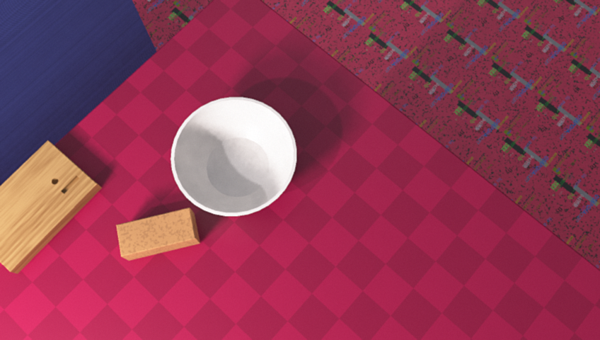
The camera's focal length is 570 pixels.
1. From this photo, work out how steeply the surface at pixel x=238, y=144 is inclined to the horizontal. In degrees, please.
3
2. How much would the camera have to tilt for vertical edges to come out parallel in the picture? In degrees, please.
73
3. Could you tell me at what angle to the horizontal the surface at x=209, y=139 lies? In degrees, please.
44
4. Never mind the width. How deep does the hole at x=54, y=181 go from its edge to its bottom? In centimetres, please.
0.5
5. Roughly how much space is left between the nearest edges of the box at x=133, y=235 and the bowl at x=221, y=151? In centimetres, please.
0.9
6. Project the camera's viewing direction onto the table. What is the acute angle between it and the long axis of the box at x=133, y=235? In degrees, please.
76
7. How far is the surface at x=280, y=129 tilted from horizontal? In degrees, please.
68
